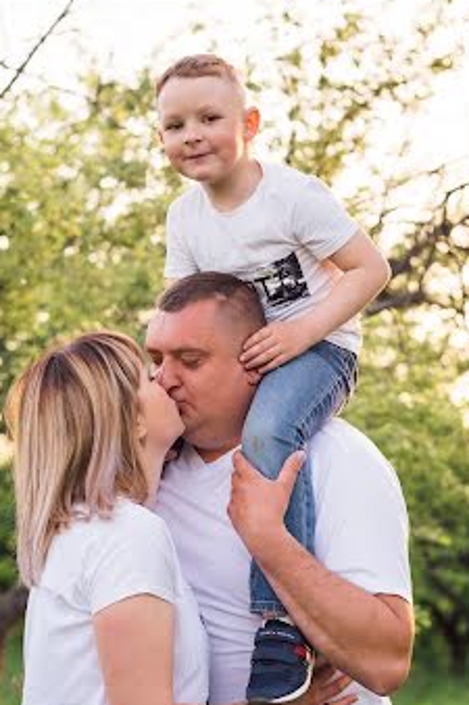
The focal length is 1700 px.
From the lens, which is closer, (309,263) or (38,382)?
(38,382)

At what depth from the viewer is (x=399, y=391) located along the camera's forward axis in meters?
10.5

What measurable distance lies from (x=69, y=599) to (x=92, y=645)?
88mm

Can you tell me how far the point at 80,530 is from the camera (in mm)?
2899

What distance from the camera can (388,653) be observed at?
300 centimetres

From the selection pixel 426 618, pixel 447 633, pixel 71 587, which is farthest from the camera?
pixel 447 633

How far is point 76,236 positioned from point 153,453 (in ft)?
28.9

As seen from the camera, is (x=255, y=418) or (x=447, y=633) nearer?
(x=255, y=418)

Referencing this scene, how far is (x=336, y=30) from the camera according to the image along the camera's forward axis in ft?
31.7

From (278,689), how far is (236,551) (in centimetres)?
35

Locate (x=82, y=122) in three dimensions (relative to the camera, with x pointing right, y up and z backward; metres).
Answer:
(-0.98, 1.49, -10.98)

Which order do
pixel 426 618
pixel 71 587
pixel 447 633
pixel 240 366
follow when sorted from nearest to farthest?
1. pixel 71 587
2. pixel 240 366
3. pixel 426 618
4. pixel 447 633

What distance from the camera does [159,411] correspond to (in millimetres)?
3114

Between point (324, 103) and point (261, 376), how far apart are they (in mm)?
6255

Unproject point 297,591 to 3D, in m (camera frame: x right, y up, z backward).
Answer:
(0.11, -0.42, -2.97)

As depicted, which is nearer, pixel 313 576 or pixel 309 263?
pixel 313 576

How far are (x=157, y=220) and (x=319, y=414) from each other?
23.6ft

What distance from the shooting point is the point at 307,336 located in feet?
11.8

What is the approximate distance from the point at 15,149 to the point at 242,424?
866 cm

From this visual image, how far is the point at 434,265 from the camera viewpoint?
9.13 meters

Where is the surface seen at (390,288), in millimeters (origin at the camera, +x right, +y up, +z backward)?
(836, 340, -9074)

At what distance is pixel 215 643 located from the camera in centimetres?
327

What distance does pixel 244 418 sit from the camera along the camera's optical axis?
346cm
